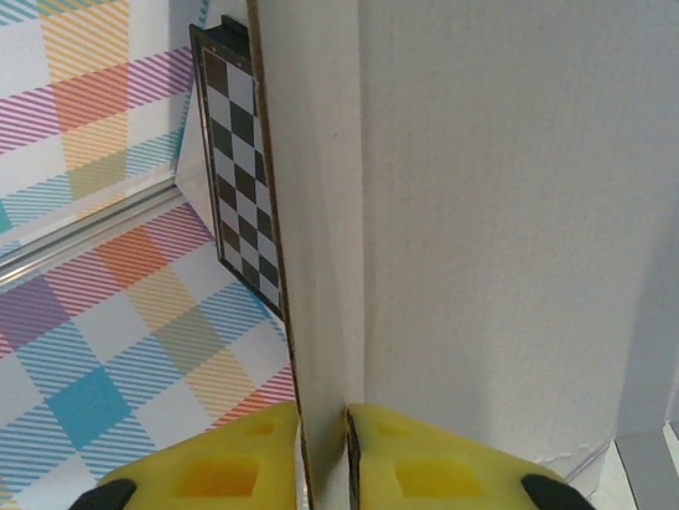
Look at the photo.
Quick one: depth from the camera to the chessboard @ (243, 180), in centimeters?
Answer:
About 55.7cm
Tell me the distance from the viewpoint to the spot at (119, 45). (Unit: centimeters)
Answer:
About 50.9cm
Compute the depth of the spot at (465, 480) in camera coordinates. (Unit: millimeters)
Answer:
About 71mm
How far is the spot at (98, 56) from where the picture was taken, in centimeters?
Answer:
About 50.2cm
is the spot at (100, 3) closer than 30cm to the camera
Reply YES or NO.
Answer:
NO
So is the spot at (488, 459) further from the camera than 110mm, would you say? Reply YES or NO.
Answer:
NO
